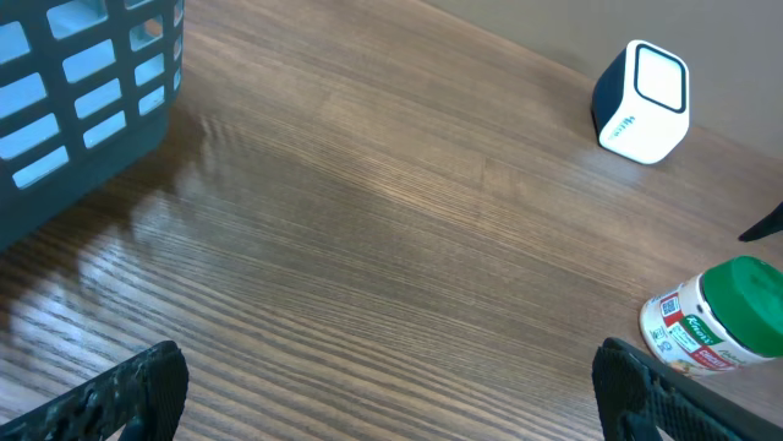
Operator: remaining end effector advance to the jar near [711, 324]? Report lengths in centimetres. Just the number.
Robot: 14.0
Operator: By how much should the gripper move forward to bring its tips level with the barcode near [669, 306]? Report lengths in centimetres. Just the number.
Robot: 17.1
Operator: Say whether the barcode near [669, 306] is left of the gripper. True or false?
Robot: false
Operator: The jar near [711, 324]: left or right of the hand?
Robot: right
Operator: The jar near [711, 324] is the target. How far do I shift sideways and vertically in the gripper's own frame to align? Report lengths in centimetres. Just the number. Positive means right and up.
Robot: [21.9, -10.9]
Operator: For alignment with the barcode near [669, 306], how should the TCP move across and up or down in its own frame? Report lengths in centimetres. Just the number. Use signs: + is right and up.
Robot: [21.2, -11.9]
